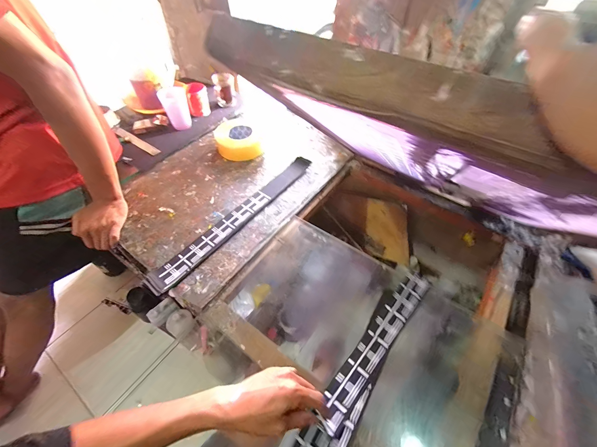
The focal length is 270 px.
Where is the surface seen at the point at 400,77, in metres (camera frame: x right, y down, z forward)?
(0.069, -0.100, 0.183)

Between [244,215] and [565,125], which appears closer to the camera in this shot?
[565,125]

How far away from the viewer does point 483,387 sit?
0.44 metres

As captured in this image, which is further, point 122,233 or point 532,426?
point 122,233

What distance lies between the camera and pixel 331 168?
770 millimetres

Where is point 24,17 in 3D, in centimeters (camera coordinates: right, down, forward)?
(-45.4, -34.2, 44.5)

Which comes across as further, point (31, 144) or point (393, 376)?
point (393, 376)

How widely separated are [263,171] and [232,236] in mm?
240

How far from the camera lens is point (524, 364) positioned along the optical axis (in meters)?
0.46

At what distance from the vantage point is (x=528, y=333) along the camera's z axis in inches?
19.35

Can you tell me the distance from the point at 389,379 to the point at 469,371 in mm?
651

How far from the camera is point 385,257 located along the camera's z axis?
1.06 meters

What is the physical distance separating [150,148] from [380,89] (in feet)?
2.60

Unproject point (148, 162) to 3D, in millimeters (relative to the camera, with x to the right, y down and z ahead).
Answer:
(-435, -177, 778)

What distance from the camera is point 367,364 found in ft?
1.48

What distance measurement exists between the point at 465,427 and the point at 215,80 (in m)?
1.10

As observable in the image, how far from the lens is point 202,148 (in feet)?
2.71

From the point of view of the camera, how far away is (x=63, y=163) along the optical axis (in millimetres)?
578

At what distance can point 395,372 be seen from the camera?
1.02 m

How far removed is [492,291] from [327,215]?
0.58 meters

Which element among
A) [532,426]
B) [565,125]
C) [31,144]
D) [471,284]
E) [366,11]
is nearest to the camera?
[565,125]

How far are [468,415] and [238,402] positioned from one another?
363 mm

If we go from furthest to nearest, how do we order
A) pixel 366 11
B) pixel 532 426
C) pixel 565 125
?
pixel 366 11 → pixel 532 426 → pixel 565 125
